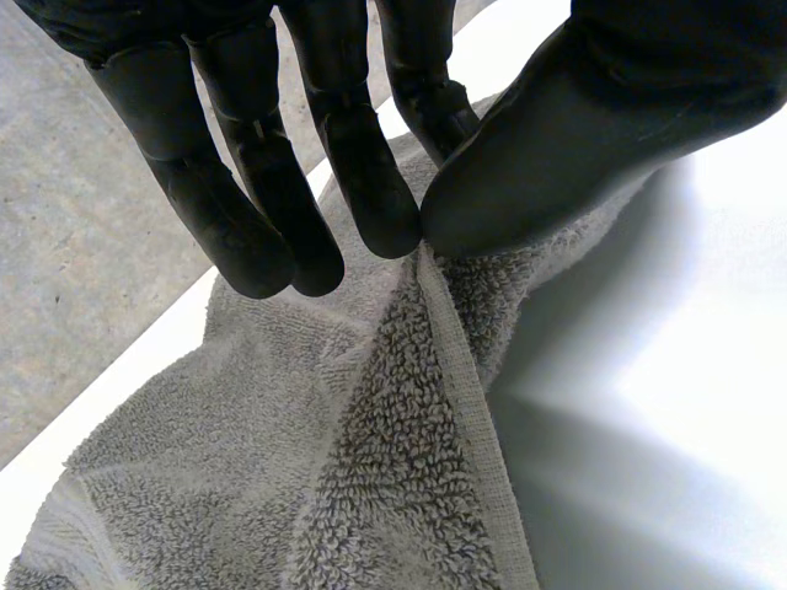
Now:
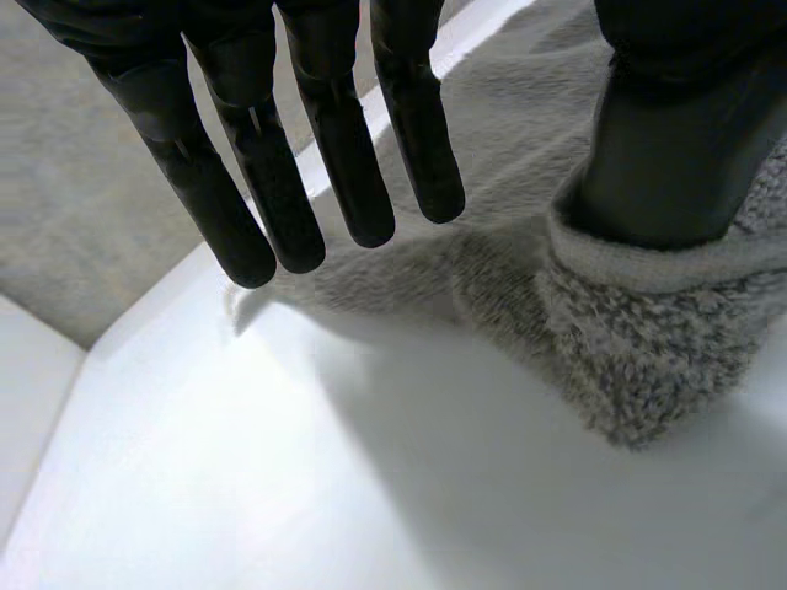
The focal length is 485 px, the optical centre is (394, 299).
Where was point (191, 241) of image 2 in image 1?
[13, 446]
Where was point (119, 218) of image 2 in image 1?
out of view
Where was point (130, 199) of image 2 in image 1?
out of view
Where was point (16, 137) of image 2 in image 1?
out of view
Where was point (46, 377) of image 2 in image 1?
out of view
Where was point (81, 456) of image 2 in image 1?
out of view
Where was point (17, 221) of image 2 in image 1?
out of view
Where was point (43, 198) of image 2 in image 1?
out of view
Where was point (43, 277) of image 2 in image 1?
out of view
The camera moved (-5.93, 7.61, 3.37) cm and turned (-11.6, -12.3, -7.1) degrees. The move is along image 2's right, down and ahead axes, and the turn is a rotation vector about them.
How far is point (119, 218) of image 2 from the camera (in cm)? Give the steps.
Same point in image 1: out of view, so can't triangulate
Depth ≈ 59.8 cm
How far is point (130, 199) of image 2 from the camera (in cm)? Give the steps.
Same point in image 1: out of view, so can't triangulate
Depth ≈ 59.5 cm
